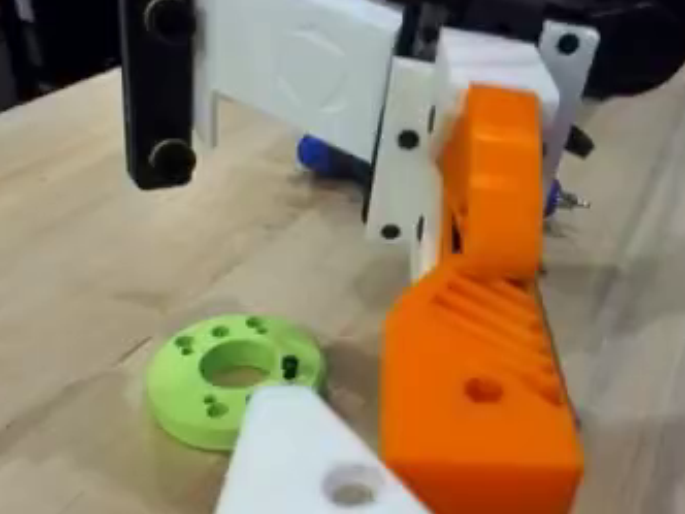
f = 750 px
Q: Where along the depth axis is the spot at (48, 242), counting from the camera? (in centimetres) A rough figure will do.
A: 53 centimetres.
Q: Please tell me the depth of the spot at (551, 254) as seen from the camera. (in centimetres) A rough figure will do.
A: 52 centimetres.
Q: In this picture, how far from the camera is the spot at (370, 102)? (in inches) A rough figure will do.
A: 11 inches.
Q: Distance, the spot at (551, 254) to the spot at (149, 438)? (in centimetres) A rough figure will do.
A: 30 centimetres.
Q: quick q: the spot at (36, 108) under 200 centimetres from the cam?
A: Yes.
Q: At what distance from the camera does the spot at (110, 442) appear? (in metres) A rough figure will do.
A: 0.38 metres.
